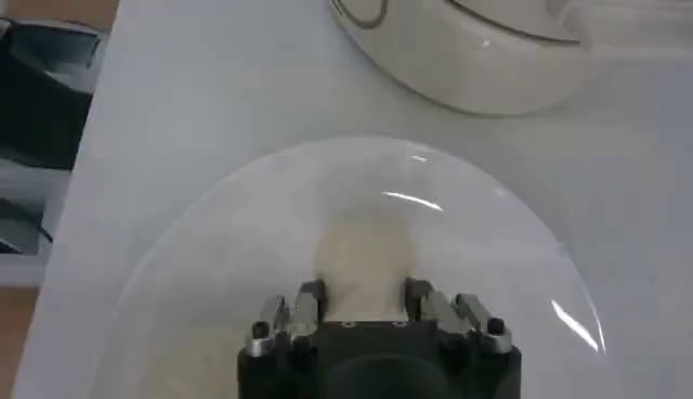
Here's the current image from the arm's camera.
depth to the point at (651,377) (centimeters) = 25.3
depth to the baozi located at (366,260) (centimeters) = 22.1
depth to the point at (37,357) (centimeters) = 19.6
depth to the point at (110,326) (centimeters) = 18.4
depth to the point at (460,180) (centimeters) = 24.9
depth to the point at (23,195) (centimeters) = 67.2
